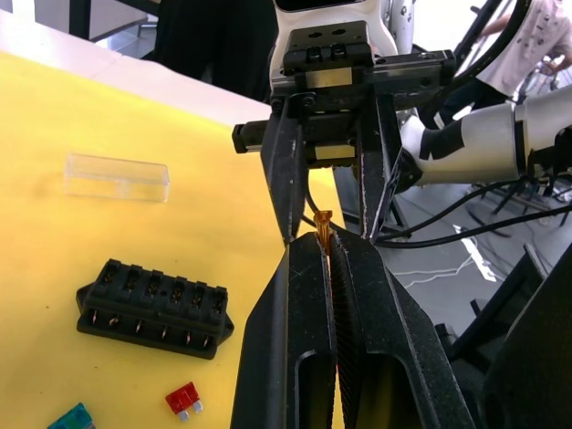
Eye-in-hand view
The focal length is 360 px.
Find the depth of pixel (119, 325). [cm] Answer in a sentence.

The camera is 23.0 cm from pixel (119, 325).

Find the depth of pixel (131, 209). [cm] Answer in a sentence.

The camera is 33.4 cm from pixel (131, 209).

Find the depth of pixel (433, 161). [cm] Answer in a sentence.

The camera is 33.8 cm from pixel (433, 161).

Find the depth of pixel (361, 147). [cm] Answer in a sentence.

The camera is 14.0 cm from pixel (361, 147).

